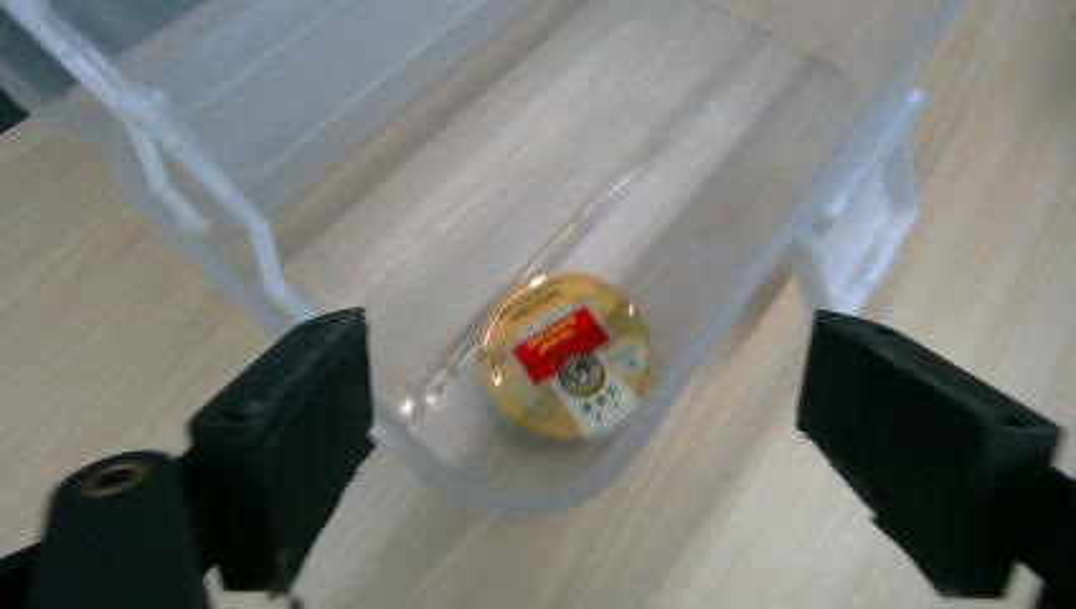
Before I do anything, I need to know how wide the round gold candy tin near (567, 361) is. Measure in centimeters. 7.0 centimeters.
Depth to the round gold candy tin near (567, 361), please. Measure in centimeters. 22.5 centimeters.
